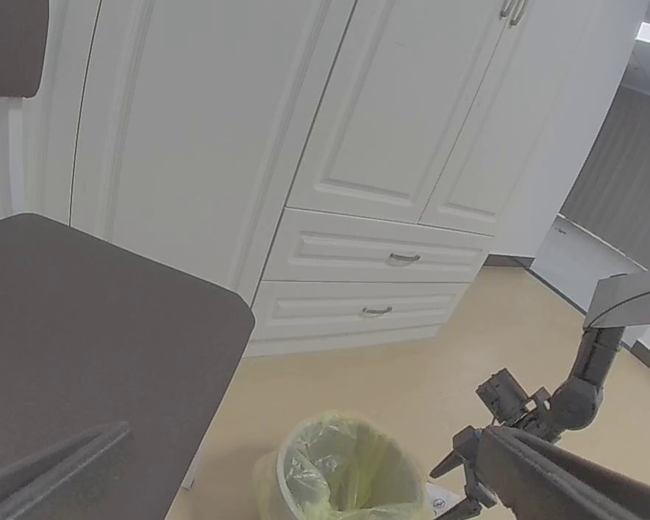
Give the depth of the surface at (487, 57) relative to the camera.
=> About 0.789 m
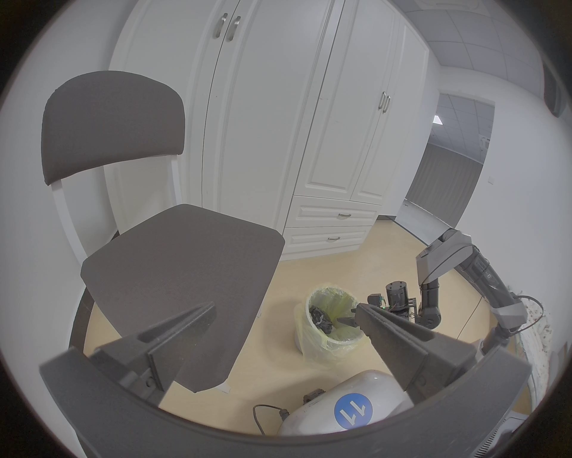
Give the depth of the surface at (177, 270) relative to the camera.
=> About 0.233 m
